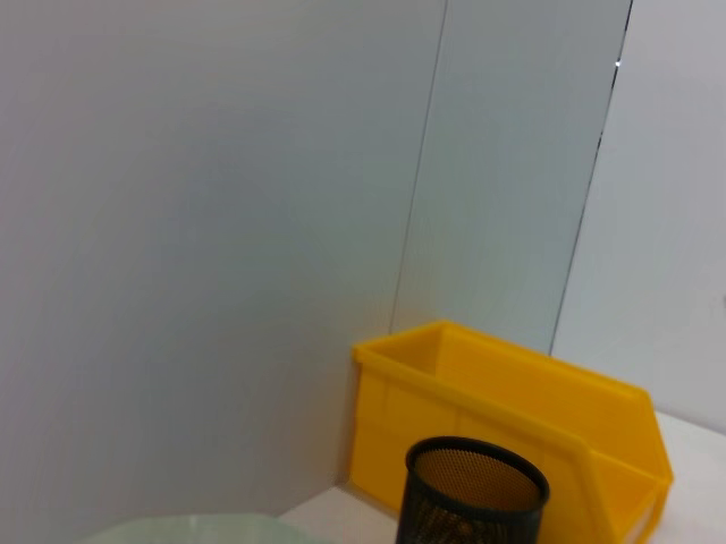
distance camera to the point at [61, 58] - 284 mm
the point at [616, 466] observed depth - 537 mm
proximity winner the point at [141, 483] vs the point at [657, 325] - the point at [141, 483]
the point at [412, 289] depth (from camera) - 571 mm
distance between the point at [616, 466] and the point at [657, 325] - 352 mm
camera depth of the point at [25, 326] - 305 mm
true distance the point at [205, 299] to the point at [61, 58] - 148 mm
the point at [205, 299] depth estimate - 385 mm
